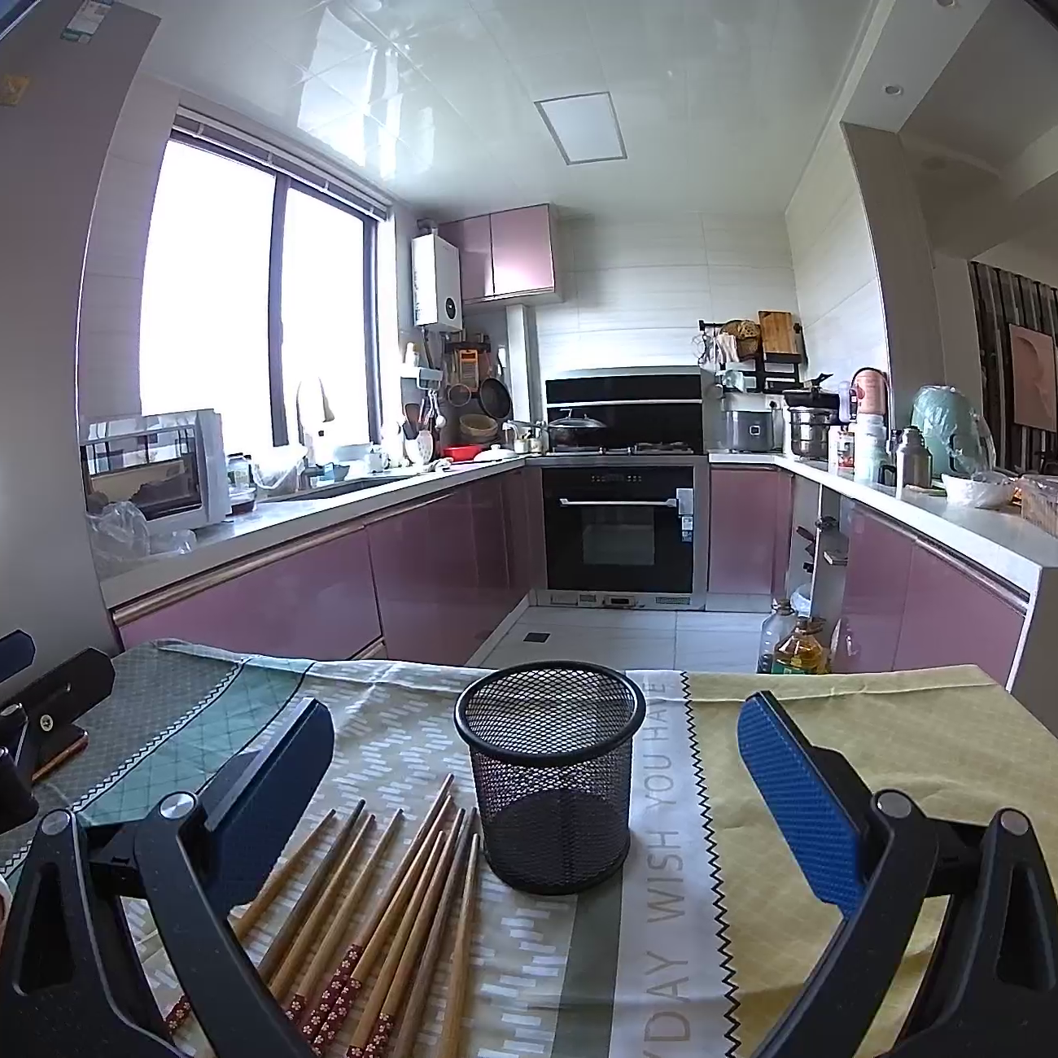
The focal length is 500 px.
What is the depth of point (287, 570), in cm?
93.1
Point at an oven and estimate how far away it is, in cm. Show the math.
Position in the image: (627, 526)
Edge pixels: (544, 531), (706, 531)
Size in pixels = 706 - 544 = 162 px
True size ~ 81.3 cm
Depth = focal length * true size / size in pixels = 500 * 81.3 / 162 = 250.9 cm
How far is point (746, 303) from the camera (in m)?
2.42
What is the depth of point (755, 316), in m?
2.43
